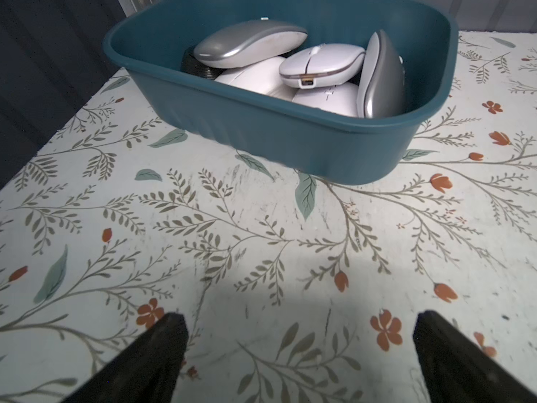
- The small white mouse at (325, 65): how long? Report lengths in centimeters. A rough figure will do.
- Measured along its longest side, the small white mouse at (325, 65) is about 6 cm.
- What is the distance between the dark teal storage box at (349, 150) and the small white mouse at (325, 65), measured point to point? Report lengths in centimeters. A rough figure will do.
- Measured point to point, the dark teal storage box at (349, 150) and the small white mouse at (325, 65) are 6 cm apart.
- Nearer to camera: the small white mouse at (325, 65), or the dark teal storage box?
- Checking the small white mouse at (325, 65) against the dark teal storage box, the one with less depth is the dark teal storage box.
